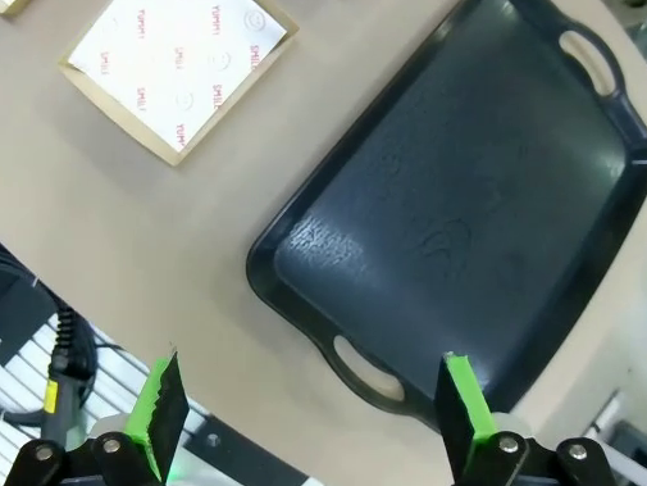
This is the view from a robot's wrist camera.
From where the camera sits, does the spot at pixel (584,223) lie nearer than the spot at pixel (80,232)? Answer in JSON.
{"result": false}
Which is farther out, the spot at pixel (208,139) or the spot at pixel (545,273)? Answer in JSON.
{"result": "spot at pixel (545,273)"}
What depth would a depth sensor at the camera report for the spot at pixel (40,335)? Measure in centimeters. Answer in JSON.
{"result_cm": 45.2}
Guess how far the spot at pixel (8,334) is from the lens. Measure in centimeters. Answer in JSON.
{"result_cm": 44.1}
